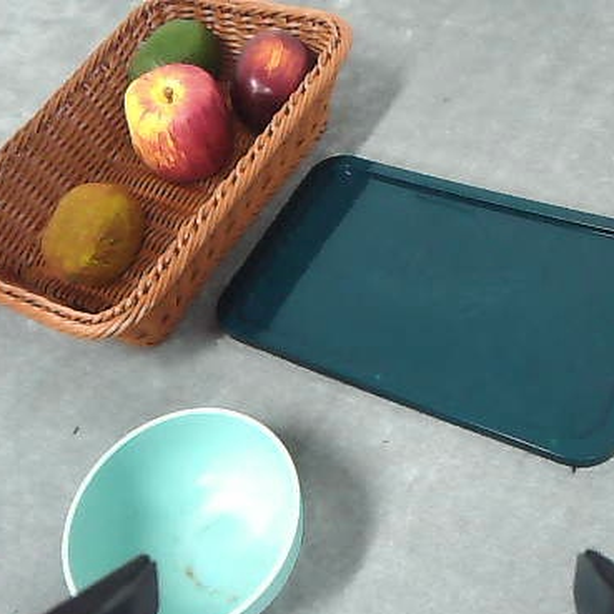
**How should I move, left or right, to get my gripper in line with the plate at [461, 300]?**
Right

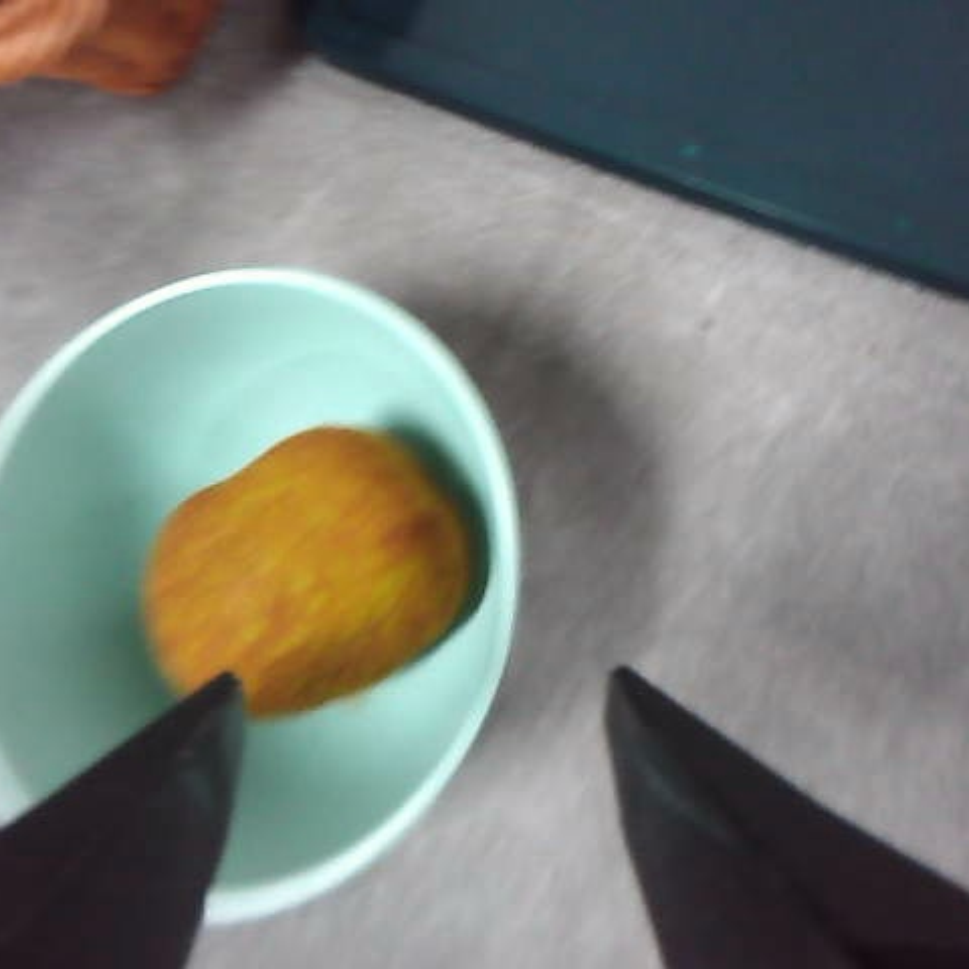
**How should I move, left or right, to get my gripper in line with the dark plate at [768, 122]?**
Right

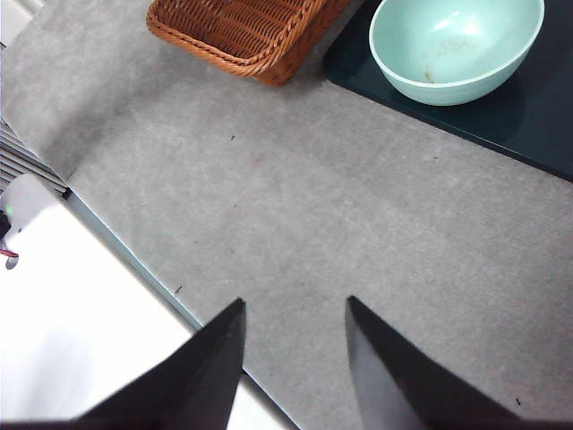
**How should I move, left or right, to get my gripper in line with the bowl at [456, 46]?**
Right

